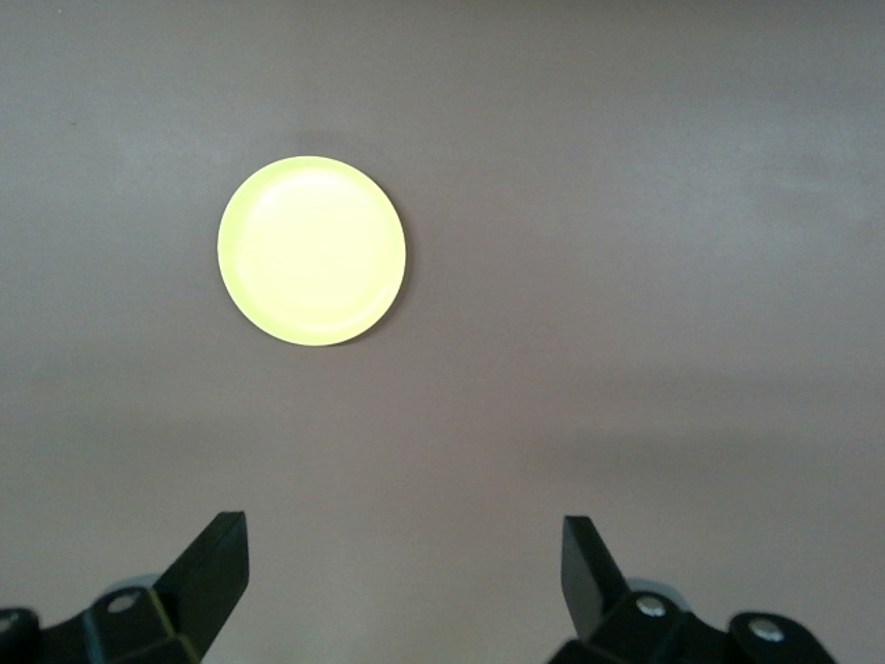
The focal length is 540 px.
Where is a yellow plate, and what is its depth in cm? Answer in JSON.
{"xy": [311, 241], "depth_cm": 53.5}
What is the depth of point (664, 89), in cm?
51.7
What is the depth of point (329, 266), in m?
0.54
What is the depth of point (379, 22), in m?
0.51
